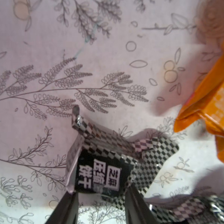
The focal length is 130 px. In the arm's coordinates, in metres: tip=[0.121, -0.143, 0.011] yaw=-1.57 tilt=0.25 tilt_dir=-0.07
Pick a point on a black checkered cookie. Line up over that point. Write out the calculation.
Black checkered cookie: pixel (99, 174)
Where the gripper would land: (103, 184)
Error right in the picture ≈ -0.002 m
Error up in the picture ≈ 0.023 m
Picture right, in the arm's axes = (cos(yaw), sin(yaw)) = (cos(-1.57), sin(-1.57)) = (0.001, -1.000)
Picture up, in the arm's axes = (-sin(yaw), cos(yaw)) = (1.000, 0.001)
Move = error right × picture right + error up × picture up = -0.002 × (0.001, -1.000) + 0.023 × (1.000, 0.001) = (0.023, 0.002) m
Goal = tip + move = (0.121, -0.143) + (0.023, 0.002) = (0.144, -0.141) m
Length of the move = √(0.023² + 0.002²) = 0.023 m
Already lined up (within 0.02 m)? 0.023 ≥ 0.02, so no
